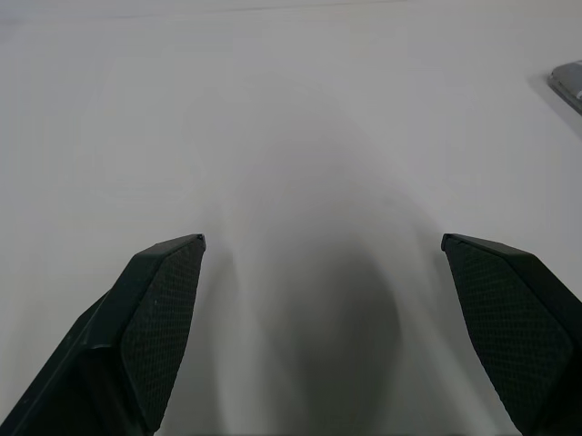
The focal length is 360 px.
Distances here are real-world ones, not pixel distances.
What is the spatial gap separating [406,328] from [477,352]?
0.97 inches

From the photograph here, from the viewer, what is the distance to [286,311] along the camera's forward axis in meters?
0.11

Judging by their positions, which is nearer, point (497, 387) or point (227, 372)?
point (497, 387)

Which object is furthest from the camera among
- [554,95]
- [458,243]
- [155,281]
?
[554,95]

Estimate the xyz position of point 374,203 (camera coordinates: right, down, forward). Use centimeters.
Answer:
(3.1, -0.6, 13.2)

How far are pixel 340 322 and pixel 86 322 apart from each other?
0.225 feet

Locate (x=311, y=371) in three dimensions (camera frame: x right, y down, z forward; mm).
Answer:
(6, 42, 98)

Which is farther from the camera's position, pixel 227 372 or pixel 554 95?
pixel 554 95

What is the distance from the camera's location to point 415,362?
0.10m

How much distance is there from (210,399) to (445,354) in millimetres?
65

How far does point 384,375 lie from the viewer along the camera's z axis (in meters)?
0.10

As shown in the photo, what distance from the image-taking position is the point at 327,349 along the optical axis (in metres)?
0.10

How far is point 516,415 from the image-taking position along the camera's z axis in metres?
0.07

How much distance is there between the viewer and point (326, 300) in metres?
0.11

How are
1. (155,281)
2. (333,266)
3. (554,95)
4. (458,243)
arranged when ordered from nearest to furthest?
(155,281), (458,243), (333,266), (554,95)

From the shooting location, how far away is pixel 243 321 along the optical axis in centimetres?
10.7

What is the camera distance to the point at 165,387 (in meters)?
0.07

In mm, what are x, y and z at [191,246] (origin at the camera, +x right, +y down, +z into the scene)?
(-24, 7, 88)

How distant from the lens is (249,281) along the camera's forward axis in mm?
114

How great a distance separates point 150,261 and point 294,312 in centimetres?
5.1

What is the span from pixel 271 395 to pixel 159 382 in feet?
0.12

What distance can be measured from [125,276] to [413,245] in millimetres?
90

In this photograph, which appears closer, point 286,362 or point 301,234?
point 286,362
